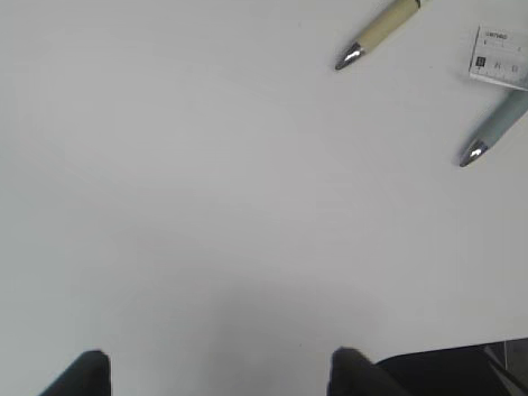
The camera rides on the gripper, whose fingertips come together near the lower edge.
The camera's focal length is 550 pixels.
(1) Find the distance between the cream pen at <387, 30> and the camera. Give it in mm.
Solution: Approximately 307 mm.
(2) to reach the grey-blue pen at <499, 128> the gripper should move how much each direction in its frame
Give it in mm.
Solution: 162 mm right; 21 mm up; 220 mm forward.
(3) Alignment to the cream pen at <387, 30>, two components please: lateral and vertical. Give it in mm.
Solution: 95 mm right; 73 mm up.
